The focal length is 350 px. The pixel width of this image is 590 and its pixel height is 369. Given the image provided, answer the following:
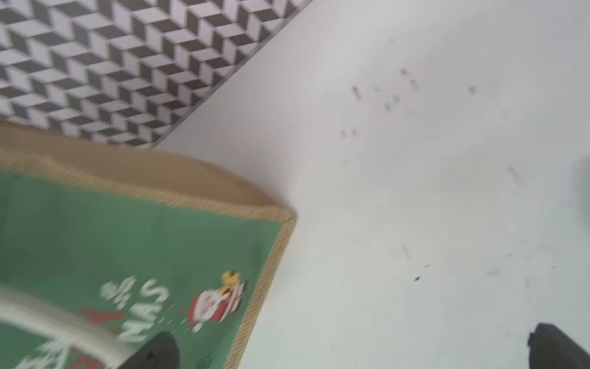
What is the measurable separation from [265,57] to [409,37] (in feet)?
0.644

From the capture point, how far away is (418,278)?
0.262m

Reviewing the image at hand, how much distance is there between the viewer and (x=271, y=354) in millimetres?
330

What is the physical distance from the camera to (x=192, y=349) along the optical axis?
1.049 feet

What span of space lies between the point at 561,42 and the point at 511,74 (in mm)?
39

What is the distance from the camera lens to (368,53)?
0.347 metres

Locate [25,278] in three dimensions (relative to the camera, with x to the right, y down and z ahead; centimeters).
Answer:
(-14.7, 4.6, 21.0)

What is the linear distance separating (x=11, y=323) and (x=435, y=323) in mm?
258

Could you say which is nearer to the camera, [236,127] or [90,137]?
[236,127]

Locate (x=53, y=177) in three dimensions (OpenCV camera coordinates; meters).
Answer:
(-0.139, -0.005, 0.214)

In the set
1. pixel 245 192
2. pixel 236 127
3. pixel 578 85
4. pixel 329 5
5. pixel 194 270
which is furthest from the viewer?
pixel 236 127

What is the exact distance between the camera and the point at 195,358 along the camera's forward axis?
32.8 centimetres

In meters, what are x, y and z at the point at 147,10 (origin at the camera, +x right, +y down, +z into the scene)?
(-0.174, -0.195, 0.414)

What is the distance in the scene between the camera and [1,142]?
7.84 inches

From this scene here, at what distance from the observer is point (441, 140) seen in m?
0.276

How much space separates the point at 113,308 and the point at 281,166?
7.64 inches

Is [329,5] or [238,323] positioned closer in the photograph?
[238,323]

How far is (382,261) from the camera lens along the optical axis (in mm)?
283

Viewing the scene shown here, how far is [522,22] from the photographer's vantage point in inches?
10.14

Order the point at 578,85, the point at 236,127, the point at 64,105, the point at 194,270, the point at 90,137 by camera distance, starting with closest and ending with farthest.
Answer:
the point at 578,85 < the point at 194,270 < the point at 236,127 < the point at 64,105 < the point at 90,137

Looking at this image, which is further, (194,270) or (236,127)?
(236,127)

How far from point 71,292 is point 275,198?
0.192m

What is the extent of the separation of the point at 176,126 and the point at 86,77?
5.07 inches
